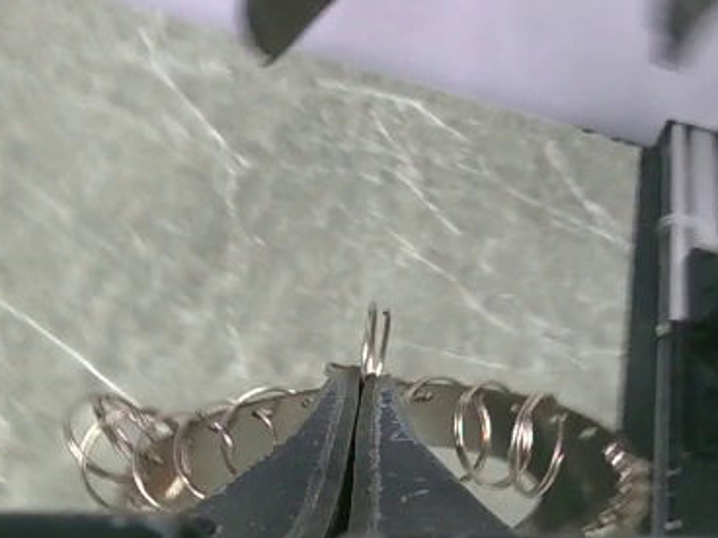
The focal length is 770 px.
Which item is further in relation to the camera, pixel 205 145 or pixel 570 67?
pixel 570 67

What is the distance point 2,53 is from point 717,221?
64.6 centimetres

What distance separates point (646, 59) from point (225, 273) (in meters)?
0.451

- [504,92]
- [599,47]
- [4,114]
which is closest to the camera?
[4,114]

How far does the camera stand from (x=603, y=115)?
0.766m

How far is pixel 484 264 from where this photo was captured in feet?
1.912

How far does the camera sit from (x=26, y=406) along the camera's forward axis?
1.496 ft

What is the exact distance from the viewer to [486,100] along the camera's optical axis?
0.791 m

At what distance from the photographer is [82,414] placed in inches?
17.92

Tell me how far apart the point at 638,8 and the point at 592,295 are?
291 mm

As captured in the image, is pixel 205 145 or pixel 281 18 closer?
pixel 281 18

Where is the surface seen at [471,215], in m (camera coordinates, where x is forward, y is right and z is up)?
(0.620, 0.092, 0.043)

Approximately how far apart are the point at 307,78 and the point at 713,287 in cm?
40.5

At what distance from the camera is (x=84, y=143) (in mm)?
628

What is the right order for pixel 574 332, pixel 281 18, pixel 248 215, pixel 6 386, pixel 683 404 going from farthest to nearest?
pixel 248 215
pixel 574 332
pixel 683 404
pixel 6 386
pixel 281 18

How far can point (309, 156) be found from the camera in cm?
64.7

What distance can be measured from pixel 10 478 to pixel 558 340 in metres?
0.359

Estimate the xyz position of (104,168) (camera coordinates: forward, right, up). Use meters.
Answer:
(0.608, -0.198, 0.078)

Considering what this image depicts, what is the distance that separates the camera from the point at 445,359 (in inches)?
20.26

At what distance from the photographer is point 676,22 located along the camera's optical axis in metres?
0.133

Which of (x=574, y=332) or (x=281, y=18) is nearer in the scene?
(x=281, y=18)

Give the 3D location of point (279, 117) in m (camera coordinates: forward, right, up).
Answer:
(0.680, -0.068, 0.132)

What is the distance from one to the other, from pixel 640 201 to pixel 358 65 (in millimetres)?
325
